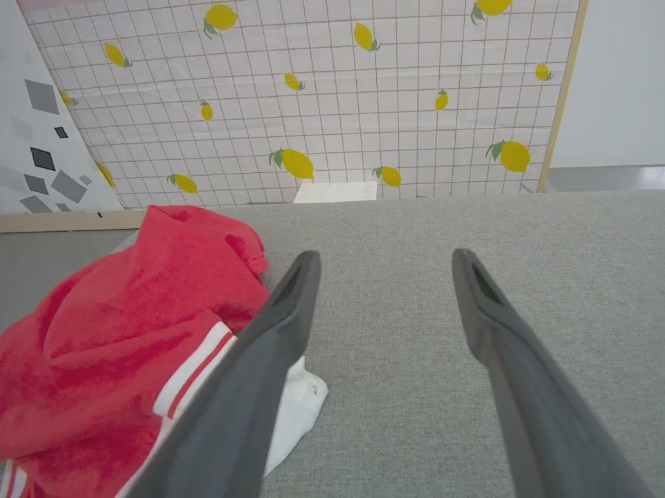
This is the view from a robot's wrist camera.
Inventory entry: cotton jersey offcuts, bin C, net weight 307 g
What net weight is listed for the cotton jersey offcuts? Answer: 307 g
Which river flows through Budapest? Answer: The Danube flows through Budapest.
How far is the spot at pixel x=539, y=294 from me, looking through this camera in centimetres? Number only. Answer: 27.1
Distance of the garment at pixel x=117, y=345 from camera < 40 centimetres? Answer: yes
Find the distance between the spot at pixel x=110, y=73 and the garment at pixel x=117, y=345. (in centimetres) Number only. Answer: 91.7
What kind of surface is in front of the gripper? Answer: A flat, speckled grey surface
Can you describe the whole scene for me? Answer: Two dark gripper fingers reach over a grey surface, with a crumpled piece of red and white fabric on the left. Behind it stands a pale panel with a printed design, and part of another patterned panel shows at the left edge.
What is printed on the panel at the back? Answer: It has yellow lemons with green leaves over a grid of thin lines on white.
What's the depth of the spot at pixel x=603, y=134 in this frame in centimetres? Number only. Answer: 96.4
